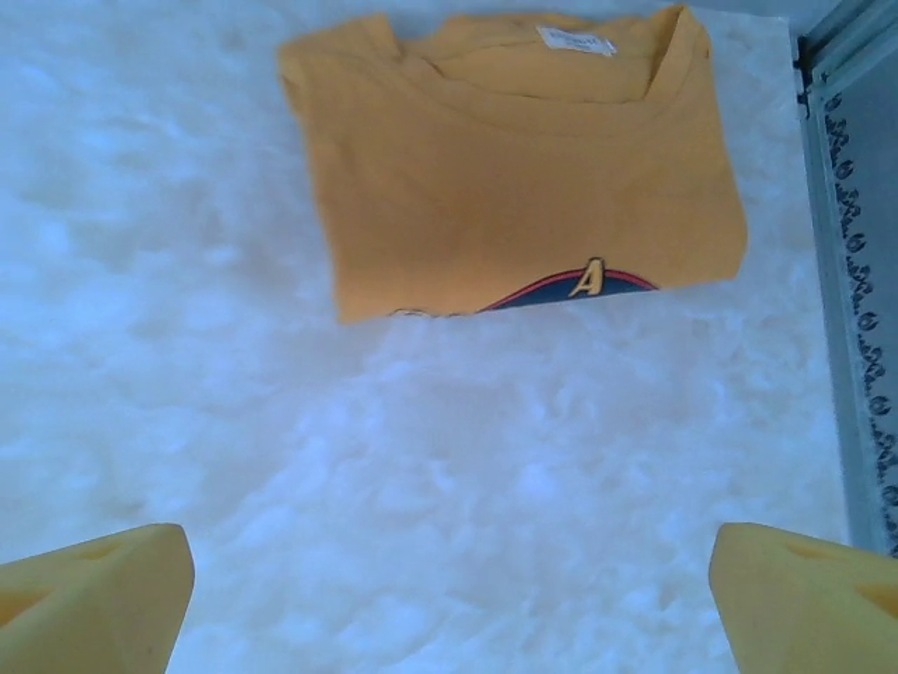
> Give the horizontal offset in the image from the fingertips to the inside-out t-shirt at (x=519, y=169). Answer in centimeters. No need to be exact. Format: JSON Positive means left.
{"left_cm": -3}
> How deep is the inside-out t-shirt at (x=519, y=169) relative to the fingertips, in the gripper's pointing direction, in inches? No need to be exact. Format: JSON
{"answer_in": 8}
